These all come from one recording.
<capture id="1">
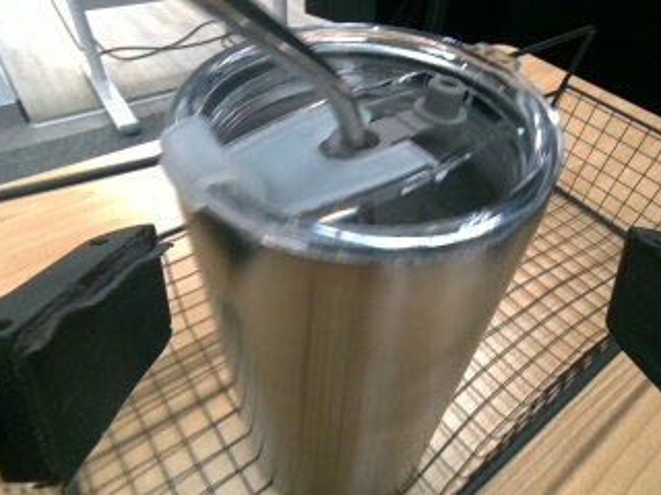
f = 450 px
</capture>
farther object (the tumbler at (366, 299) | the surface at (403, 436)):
the surface at (403, 436)
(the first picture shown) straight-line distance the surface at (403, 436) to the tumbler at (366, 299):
3.0 inches
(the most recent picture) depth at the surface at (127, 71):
71.1 inches
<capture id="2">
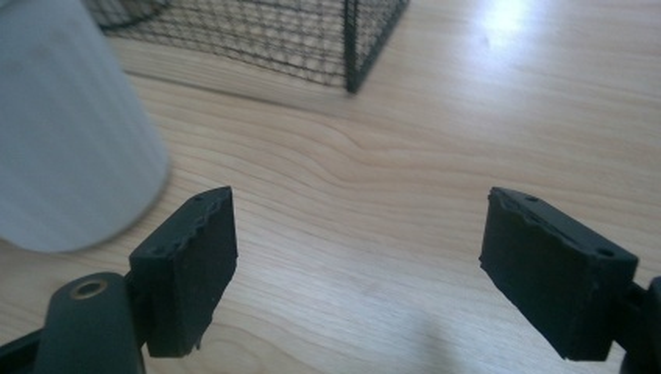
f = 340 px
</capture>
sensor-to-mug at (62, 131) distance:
4.6 inches
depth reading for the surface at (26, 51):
3.9 inches
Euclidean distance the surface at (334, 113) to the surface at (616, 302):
6.7 inches
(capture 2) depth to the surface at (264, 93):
8.9 inches
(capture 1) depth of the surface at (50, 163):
54.5 inches
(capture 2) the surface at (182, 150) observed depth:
7.7 inches
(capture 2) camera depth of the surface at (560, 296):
2.6 inches
